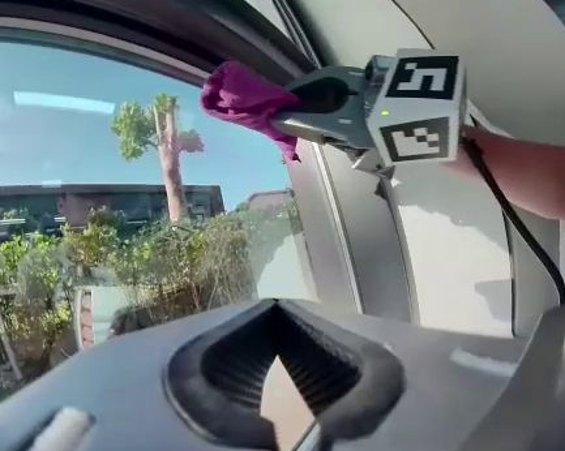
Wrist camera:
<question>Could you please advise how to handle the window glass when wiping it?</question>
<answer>Wipe gently with a soft cloth.</answer>
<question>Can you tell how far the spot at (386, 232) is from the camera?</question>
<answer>439 millimetres</answer>
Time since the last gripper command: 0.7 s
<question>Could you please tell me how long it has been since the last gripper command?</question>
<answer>It has been 0.7 seconds since the last gripper command.</answer>
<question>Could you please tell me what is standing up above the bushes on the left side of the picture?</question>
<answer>A heavily pruned tree</answer>
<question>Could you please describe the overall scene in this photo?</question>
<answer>The view looks out through a large window, apparently from inside a vehicle, with a gripper in the foreground. Near the top, a second gripper with black-and-white markers on a white block holds a bunched magenta cloth, and a person's arm is visible at the right. Outside there are green bushes, a tree with a cut-back crown and a clear blue sky.</answer>
